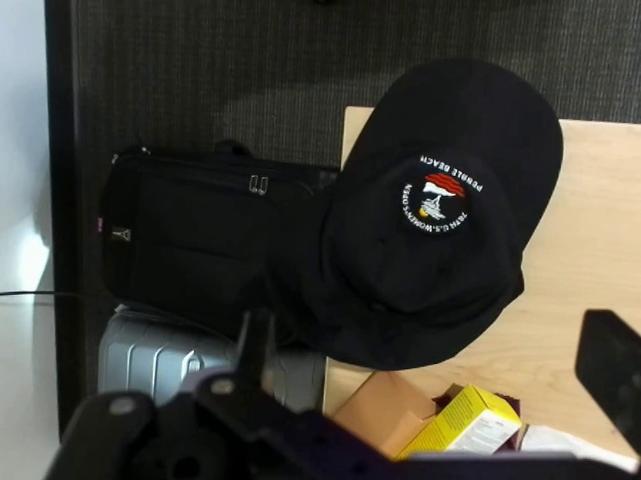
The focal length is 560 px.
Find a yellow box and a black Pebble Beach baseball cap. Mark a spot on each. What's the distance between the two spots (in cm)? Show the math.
Yellow box: pixel (476, 424), depth ≈ 47.0 cm
Black Pebble Beach baseball cap: pixel (394, 275), depth ≈ 43.6 cm
Gap across the image ≈ 14.4 cm
Depth gap = 47.0 - 43.6 = 3.4 cm
Total distance = √(gap across the image² + depth gap²) = √(14.4² + 3.4²) = 14.8 cm
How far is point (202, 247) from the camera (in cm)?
110.9
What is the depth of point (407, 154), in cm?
42.8
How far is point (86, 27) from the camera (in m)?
1.304
